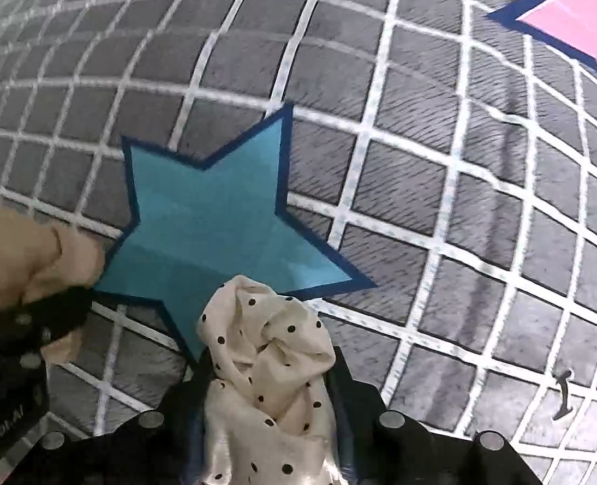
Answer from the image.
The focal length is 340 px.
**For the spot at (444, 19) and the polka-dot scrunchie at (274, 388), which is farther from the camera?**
The spot at (444, 19)

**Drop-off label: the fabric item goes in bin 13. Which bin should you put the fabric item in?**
The fabric item should go in bin 13.

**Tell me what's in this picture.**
My black gripper is at a bunched cream fabric item with black dots, over a teal star on a grey surface with a white grid, with a beige item at the left and part of a pink shape in the top corner.

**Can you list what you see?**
Spotted cream fabric, teal star, part of a pink shape, beige item, grey grid-patterned surface, black gripper parts

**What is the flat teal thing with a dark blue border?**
A star shape

